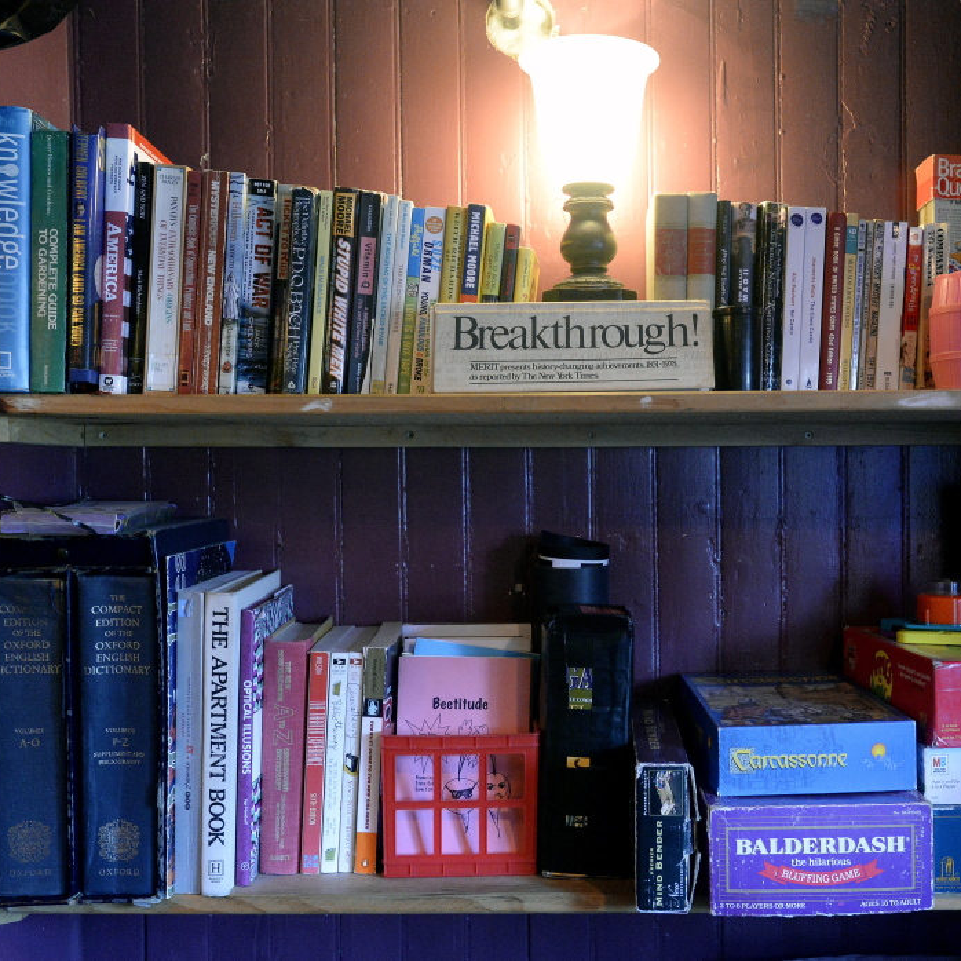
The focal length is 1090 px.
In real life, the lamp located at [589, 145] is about two hundred ninety millimetres long.
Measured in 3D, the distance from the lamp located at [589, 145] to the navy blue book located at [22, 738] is eight hundred forty-two millimetres.
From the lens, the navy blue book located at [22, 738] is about one thousand sixty-six millimetres away.
